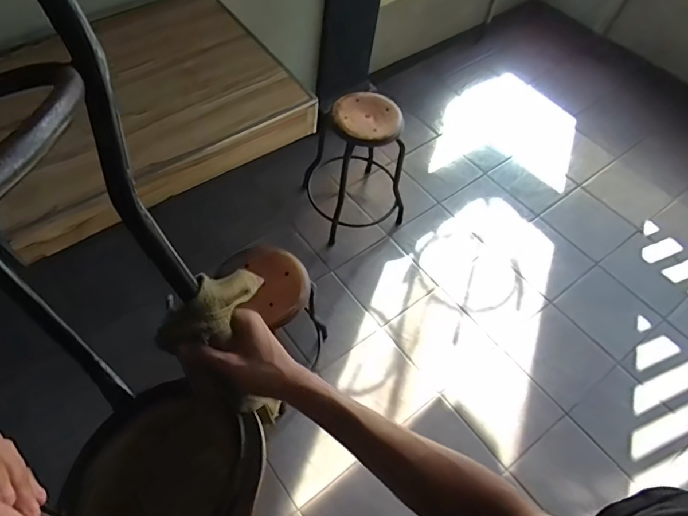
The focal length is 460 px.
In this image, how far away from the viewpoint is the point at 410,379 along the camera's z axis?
5.152ft

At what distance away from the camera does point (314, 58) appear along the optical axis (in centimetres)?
177.0

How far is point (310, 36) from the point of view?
1699 millimetres

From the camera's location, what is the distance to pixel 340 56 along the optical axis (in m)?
1.80

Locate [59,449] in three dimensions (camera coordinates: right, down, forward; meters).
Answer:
(-0.635, 0.427, 0.971)

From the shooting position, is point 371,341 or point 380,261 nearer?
point 371,341

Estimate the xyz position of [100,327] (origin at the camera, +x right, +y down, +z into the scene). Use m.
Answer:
(-0.583, 0.167, 1.050)

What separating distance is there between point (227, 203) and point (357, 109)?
55.6cm

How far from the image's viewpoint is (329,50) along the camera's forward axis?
1768 millimetres

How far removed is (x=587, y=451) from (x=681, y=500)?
137.3 cm

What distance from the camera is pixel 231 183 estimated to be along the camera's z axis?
1.62 m

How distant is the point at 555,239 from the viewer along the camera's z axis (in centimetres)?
190.0

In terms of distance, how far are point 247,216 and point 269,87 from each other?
56.7cm

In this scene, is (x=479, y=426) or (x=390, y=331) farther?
(x=390, y=331)

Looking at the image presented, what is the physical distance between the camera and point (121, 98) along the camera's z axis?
117.1 centimetres

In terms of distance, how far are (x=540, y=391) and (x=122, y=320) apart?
52.18 inches

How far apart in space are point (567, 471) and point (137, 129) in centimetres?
157.5

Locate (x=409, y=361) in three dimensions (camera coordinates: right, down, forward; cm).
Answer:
(21.9, 35.2, 159.6)

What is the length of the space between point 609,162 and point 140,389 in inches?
81.85

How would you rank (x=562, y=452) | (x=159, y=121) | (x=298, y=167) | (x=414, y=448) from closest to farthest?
(x=414, y=448)
(x=159, y=121)
(x=562, y=452)
(x=298, y=167)

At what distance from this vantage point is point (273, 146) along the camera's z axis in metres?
1.20

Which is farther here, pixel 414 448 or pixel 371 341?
pixel 371 341

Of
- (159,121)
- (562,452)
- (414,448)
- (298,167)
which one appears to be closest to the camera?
(414,448)
